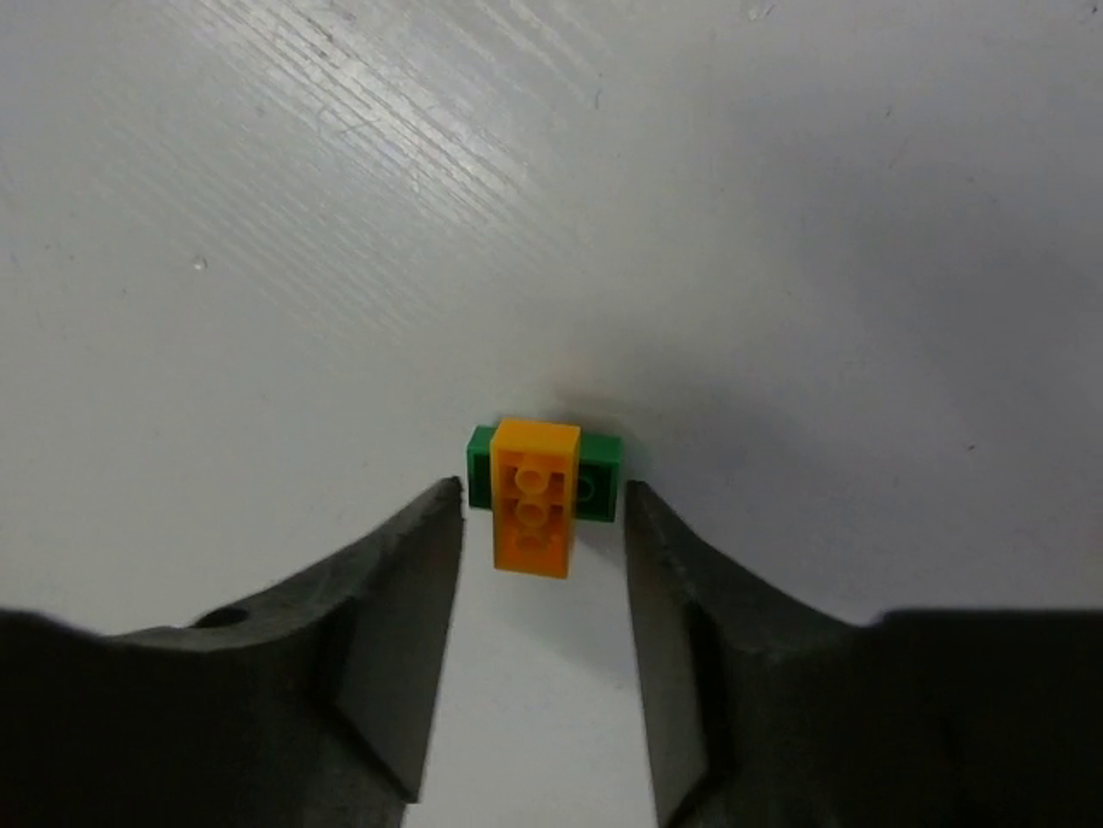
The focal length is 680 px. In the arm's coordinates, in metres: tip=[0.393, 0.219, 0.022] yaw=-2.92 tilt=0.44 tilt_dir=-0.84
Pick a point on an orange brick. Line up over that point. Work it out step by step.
Orange brick: pixel (535, 456)
Where the gripper would land: (540, 494)
Error right in the image ≈ 0.002 m
Error up in the image ≈ 0.016 m
Image right, in the arm's axes = (cos(yaw), sin(yaw)) = (cos(-2.92), sin(-2.92)) = (-0.976, -0.220)
Image up, in the arm's axes = (-sin(yaw), cos(yaw)) = (0.220, -0.976)
Move = error right · image right + error up · image up = 0.002 · (-0.976, -0.220) + 0.016 · (0.220, -0.976) = (0.002, -0.016) m
New position = tip + move = (0.393, 0.219) + (0.002, -0.016) = (0.395, 0.203) m
Length of the move = √(0.002² + (-0.016)²) = 0.016 m
Lined up already (within 0.02 m)? 0.016 < 0.02, so yes
